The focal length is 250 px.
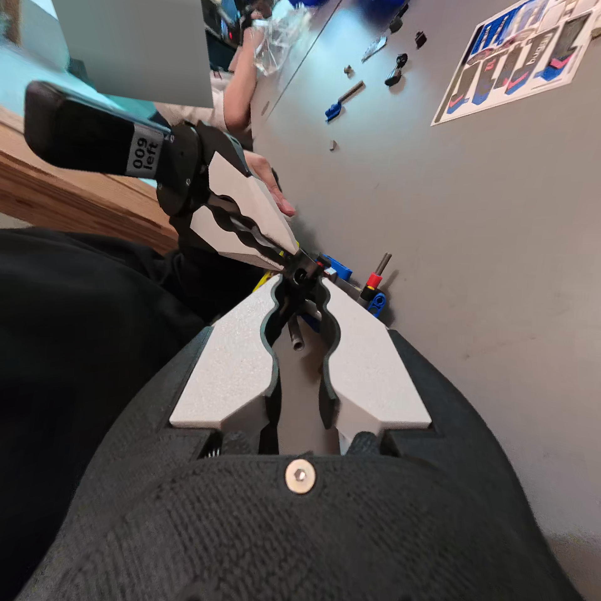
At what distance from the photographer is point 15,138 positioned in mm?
560

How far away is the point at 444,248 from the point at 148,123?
23.7 cm

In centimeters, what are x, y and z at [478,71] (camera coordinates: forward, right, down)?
(18.1, 12.8, -16.4)

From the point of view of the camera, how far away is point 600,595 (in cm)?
8.0

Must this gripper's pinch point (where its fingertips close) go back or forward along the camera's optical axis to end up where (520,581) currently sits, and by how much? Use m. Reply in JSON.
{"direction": "back", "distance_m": 0.115}

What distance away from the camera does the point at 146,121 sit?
0.650ft

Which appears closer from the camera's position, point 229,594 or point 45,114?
point 229,594

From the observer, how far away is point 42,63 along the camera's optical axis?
3468mm

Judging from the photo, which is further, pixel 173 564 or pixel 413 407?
pixel 413 407

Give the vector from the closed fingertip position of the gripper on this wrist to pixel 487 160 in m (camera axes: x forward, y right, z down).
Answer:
(0.003, 0.115, -0.072)

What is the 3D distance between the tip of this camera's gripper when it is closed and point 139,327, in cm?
21.8

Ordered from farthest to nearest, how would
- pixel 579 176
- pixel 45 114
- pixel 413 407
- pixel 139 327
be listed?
pixel 139 327, pixel 45 114, pixel 579 176, pixel 413 407

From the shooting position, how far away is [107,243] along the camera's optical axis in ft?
1.123

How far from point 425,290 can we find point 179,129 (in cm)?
22.2

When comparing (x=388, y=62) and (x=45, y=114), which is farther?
(x=388, y=62)

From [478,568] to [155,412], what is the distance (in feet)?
0.233

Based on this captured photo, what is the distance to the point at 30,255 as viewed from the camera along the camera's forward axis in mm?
266

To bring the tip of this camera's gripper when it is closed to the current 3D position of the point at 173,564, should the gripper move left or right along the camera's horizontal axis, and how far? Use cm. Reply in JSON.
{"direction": "left", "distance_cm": 2.0}

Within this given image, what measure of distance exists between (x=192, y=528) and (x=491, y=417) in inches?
5.03

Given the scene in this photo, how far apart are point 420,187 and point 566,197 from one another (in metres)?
0.084

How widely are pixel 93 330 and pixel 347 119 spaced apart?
35.9 cm

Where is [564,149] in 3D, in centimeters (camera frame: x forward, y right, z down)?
(12.6, 13.3, -7.6)

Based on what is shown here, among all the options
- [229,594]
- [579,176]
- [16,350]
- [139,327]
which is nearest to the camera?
[229,594]

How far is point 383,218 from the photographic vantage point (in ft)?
0.669

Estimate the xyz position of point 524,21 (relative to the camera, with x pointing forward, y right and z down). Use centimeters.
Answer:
(16.6, 14.8, -18.4)

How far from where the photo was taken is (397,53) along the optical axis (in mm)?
267

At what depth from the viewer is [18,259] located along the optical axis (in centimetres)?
25.7
